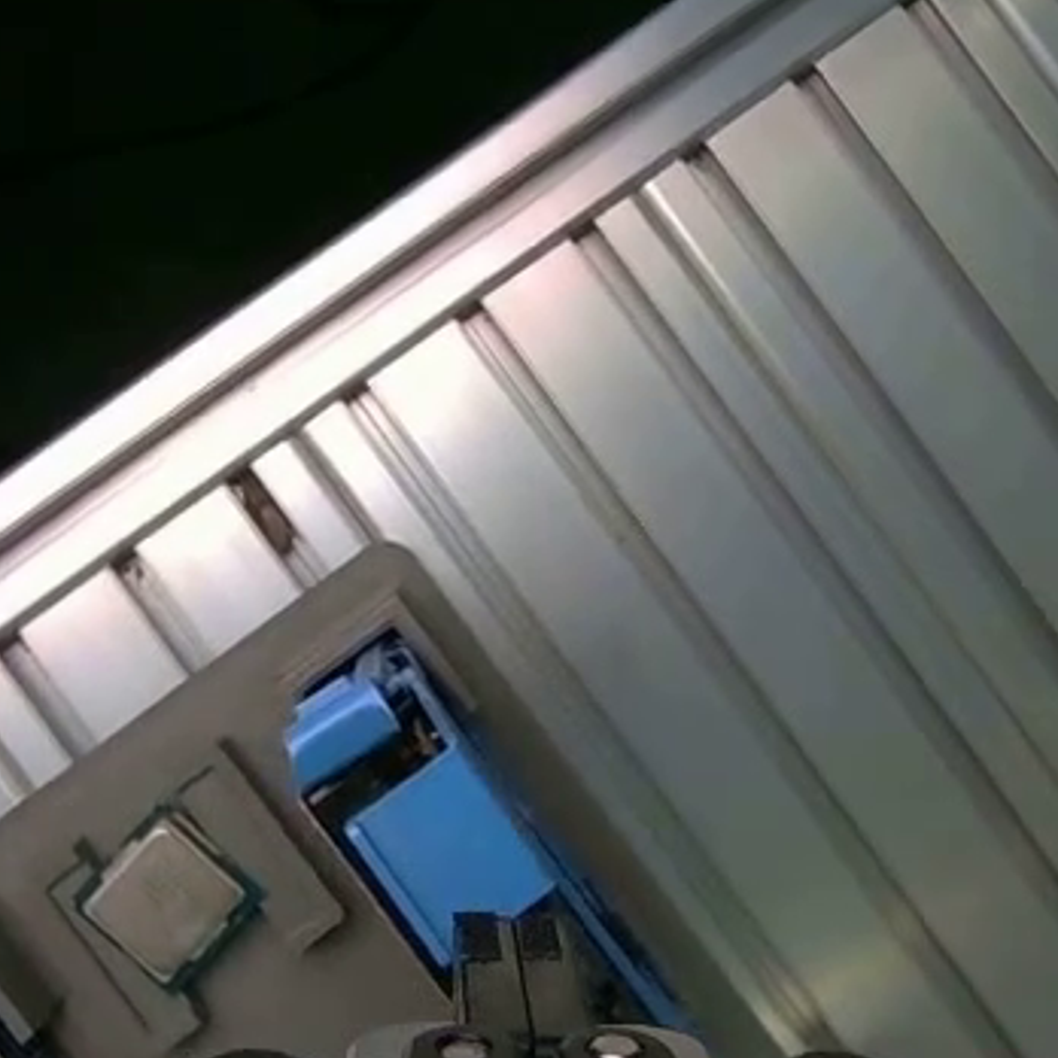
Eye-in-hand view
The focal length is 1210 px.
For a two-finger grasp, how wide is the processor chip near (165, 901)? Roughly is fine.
4cm
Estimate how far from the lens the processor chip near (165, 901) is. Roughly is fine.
31cm
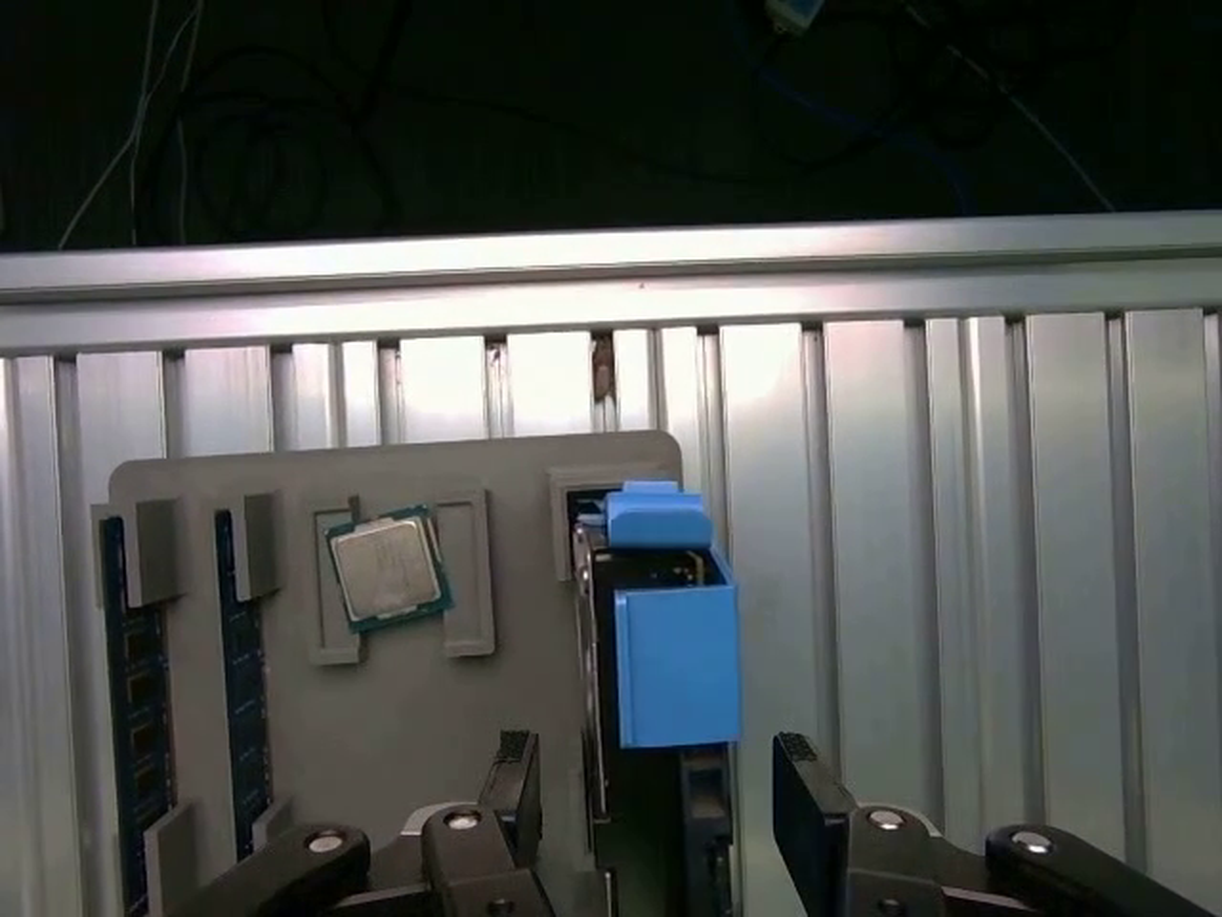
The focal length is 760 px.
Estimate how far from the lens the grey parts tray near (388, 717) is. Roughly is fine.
27cm
